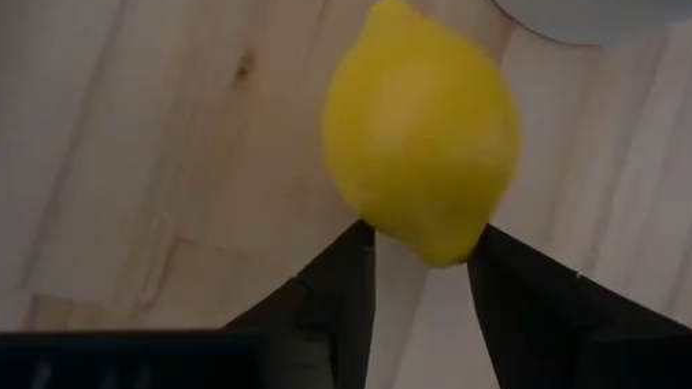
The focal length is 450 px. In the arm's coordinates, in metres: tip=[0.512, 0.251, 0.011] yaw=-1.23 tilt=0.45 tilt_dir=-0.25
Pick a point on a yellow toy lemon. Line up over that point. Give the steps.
Yellow toy lemon: at (421, 122)
Where the gripper would land: (423, 244)
Gap right in the image ≈ -0.006 m
Gap up in the image ≈ 0.028 m
Image right, in the arm's axes = (cos(yaw), sin(yaw)) = (cos(-1.23), sin(-1.23)) = (0.334, -0.942)
Image up, in the arm's axes = (-sin(yaw), cos(yaw)) = (0.942, 0.334)
Move = gap right × image right + gap up × image up = -0.006 × (0.334, -0.942) + 0.028 × (0.942, 0.334) = (0.024, 0.015) m
Target = tip + move = (0.512, 0.251) + (0.024, 0.015) = (0.536, 0.266) m
Distance to move = √(0.024² + 0.015²) = 0.028 m
Lined up already (within 0.02 m)? 0.028 ≥ 0.02, so no
